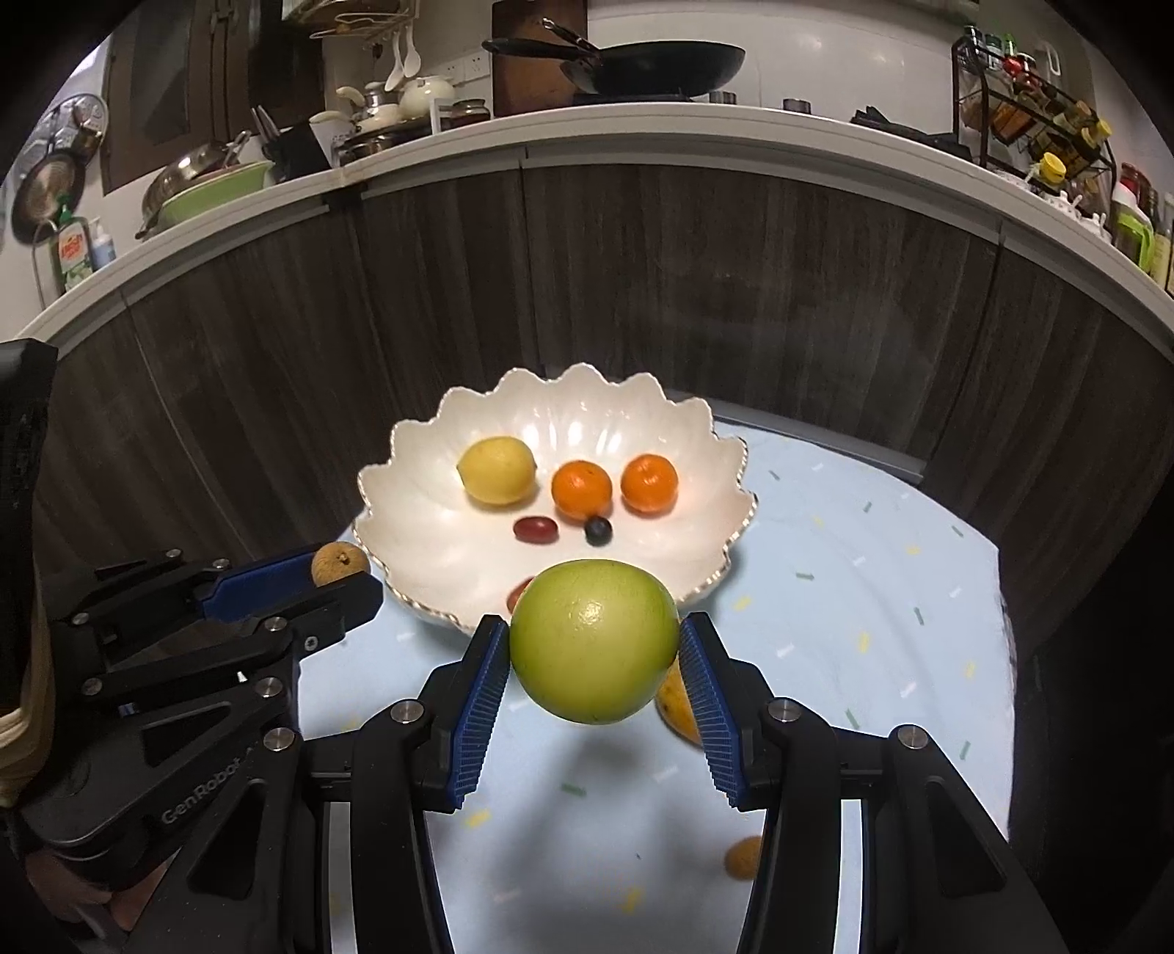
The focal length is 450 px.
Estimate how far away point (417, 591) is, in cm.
26.9
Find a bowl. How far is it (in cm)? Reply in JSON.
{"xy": [412, 507], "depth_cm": 33.9}
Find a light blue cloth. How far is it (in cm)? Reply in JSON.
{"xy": [866, 558], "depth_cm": 31.5}
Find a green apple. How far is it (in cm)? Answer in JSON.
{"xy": [595, 639], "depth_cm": 10.4}
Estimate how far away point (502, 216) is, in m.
0.523
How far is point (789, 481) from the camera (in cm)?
38.5
